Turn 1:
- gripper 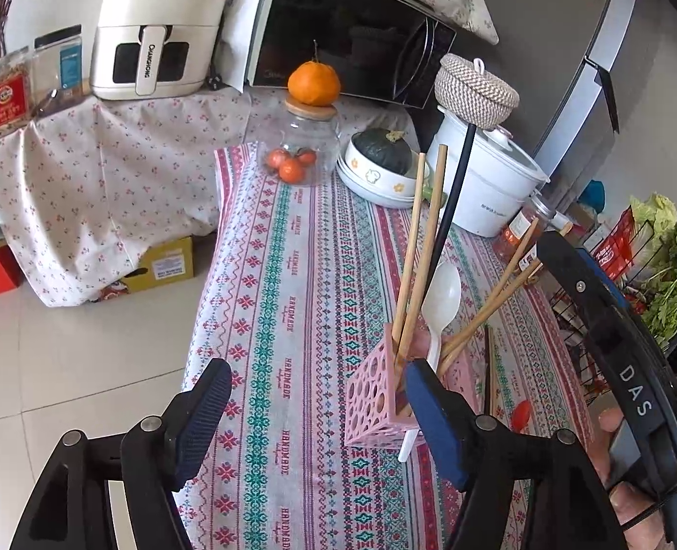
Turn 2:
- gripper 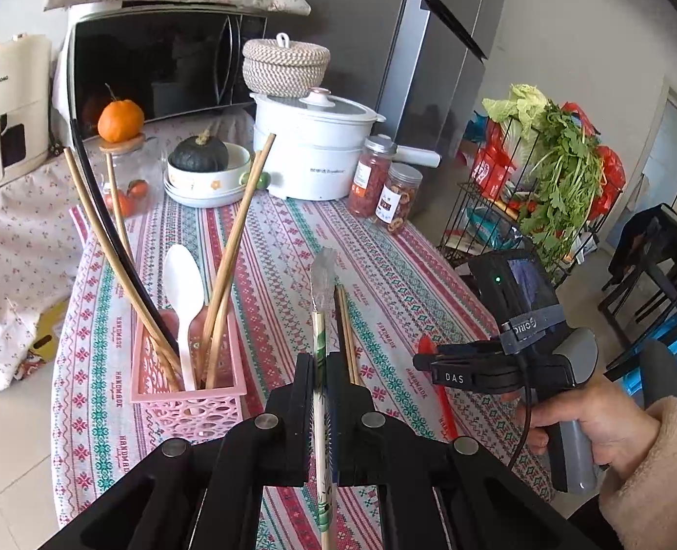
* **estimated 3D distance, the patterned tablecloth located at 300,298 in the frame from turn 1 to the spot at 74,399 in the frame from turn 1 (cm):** 52
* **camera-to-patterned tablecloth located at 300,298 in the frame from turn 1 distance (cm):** 33
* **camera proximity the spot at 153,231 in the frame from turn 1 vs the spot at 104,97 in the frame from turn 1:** spot at 104,97 in the frame from turn 1
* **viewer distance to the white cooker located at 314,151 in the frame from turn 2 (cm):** 47
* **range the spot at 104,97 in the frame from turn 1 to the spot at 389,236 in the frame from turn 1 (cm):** 55
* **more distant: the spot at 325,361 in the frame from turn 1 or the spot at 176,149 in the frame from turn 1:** spot at 176,149 in the frame from turn 1
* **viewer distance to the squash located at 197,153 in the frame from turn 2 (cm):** 42
